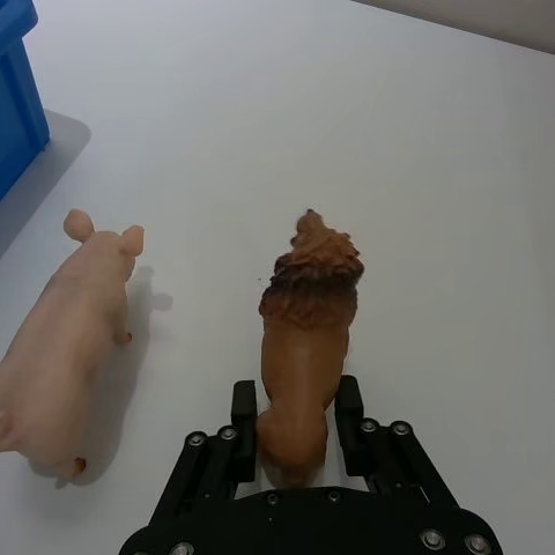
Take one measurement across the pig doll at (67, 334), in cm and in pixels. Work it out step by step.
Physical size ≈ 7.8 cm
Edges: (25, 454), (104, 232)
Size in pixels = √((104 − 25)² + (454 − 232)²) = 236 px
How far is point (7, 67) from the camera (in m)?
0.198
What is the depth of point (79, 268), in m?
0.156
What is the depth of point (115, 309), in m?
0.158
